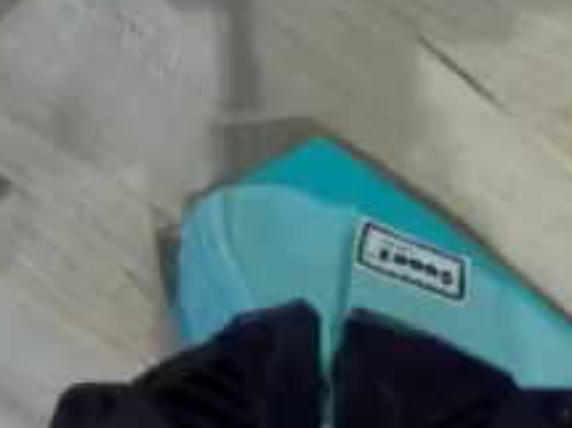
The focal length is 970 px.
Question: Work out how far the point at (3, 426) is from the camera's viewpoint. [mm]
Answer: 316 mm

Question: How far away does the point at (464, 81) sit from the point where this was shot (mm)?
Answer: 306 mm

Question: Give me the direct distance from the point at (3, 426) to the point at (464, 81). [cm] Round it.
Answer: 18 cm

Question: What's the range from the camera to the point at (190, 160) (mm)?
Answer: 303 mm

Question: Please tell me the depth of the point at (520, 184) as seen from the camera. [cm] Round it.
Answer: 31 cm

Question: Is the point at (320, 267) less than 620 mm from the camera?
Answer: yes

